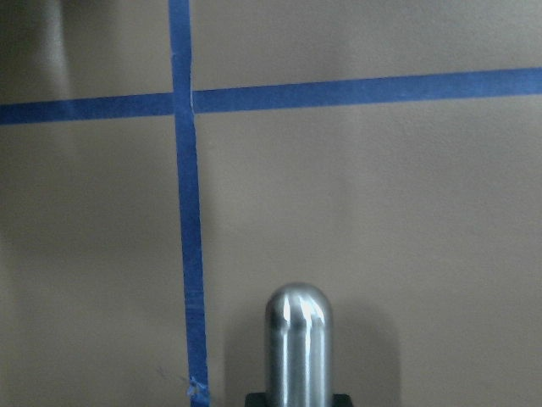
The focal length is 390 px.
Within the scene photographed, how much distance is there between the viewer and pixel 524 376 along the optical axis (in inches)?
6.27

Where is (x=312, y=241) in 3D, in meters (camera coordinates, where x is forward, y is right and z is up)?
(0.170, 0.018, -0.015)

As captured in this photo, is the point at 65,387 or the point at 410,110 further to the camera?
the point at 65,387

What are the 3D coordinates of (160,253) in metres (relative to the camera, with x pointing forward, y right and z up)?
(0.185, -0.052, -0.022)

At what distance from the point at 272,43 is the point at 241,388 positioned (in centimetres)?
15.5

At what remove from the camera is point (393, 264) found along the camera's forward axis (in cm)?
16.4

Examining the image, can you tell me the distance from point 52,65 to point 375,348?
0.20 metres

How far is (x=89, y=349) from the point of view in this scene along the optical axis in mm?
199

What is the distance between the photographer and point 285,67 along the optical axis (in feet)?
0.54

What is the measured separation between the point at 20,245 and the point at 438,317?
0.20 metres

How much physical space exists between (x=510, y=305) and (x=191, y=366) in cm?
14.2

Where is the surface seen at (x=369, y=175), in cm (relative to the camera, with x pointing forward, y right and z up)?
(16.2, 4.0, 1.2)

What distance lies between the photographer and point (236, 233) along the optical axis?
6.94 inches

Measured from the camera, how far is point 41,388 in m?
0.21

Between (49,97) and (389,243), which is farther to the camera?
(49,97)

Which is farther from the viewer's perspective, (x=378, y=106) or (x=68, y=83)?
(x=68, y=83)

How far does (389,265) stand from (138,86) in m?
0.14

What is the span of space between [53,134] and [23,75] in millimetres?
32

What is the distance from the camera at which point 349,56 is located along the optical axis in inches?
6.25

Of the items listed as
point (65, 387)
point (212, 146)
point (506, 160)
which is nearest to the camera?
point (506, 160)

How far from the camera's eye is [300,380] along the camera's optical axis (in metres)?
0.15

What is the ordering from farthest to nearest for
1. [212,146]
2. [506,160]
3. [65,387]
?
[65,387] > [212,146] > [506,160]

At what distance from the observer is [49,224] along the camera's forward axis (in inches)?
7.70
